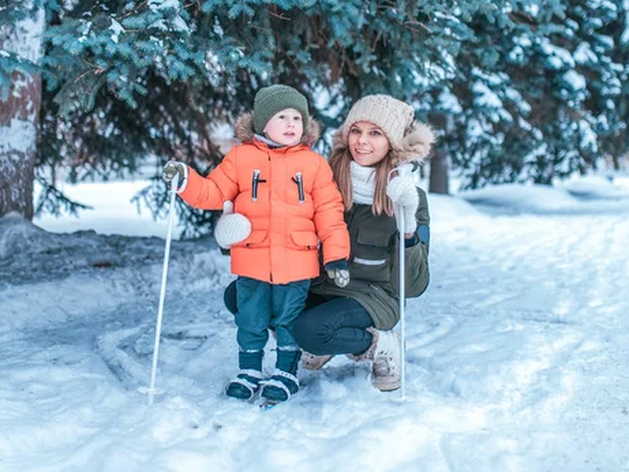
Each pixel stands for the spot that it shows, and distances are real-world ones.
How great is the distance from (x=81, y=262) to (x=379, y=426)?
157 inches

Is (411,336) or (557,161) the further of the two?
(557,161)

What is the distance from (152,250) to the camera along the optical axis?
7.02 meters

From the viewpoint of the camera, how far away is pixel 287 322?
350cm

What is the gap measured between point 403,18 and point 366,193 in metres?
2.52

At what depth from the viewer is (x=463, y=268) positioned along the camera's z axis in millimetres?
7780

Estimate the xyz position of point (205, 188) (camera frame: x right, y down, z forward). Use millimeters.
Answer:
(-521, -225, 3421)

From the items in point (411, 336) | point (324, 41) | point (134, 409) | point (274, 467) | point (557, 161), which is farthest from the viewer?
point (557, 161)

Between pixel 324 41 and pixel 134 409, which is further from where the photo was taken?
pixel 324 41

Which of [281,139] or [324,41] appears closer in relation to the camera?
[281,139]

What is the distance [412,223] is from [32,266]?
12.3ft

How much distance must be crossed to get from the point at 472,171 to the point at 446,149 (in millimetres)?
2890

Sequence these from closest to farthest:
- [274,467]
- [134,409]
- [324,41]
1. [274,467]
2. [134,409]
3. [324,41]

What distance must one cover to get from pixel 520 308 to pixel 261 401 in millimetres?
2879

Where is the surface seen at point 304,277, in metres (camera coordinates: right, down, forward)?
(-0.05, 0.20, 3.44)

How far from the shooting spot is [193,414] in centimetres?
317

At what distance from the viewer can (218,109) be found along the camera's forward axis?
8.63 meters

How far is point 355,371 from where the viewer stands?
387 centimetres

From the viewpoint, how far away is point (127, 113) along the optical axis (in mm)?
8243

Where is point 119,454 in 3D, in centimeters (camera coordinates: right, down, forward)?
(-75, 84, 276)

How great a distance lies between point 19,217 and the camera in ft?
21.3

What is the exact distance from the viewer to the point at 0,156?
644cm

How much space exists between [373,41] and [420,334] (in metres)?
3.09
